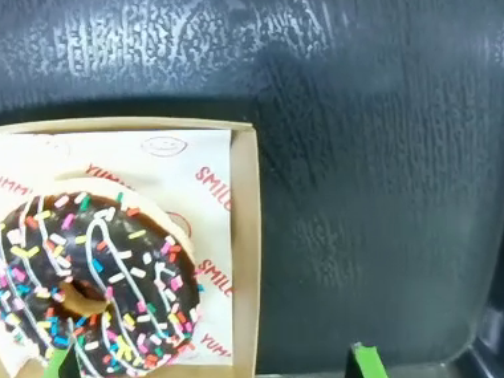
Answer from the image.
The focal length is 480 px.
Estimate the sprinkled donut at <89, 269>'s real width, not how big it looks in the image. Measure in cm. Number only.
8.6
